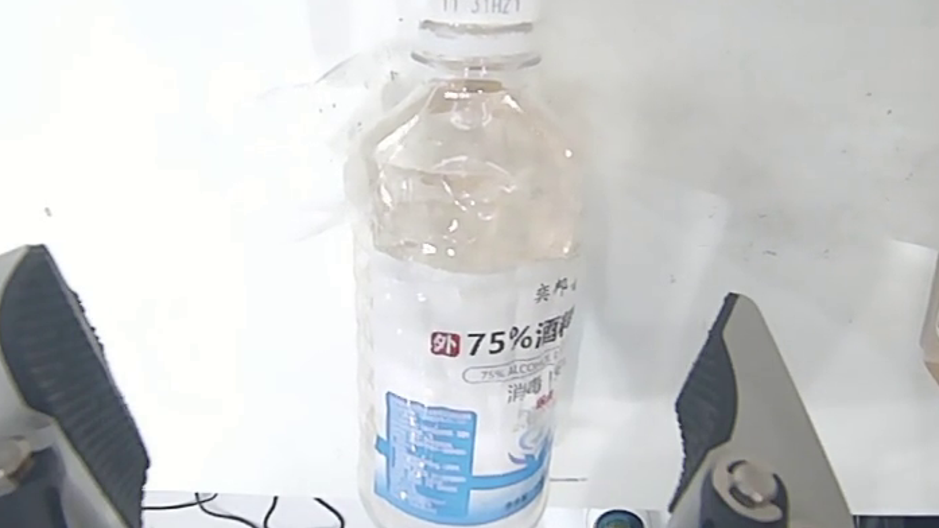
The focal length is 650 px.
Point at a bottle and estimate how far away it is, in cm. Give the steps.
Position in the image: (466, 187)
Endpoints: (356, 264), (578, 256)
Size in the image = sqrt((578 - 356)^2 + (264 - 256)^2) = 222 px
Actual size: about 5.8 cm
Depth = focal length * actual size / size in the image = 650 * 5.8 / 222 = 17.0 cm
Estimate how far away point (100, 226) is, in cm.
24.7
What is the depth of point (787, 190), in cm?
18.7
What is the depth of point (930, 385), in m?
0.211
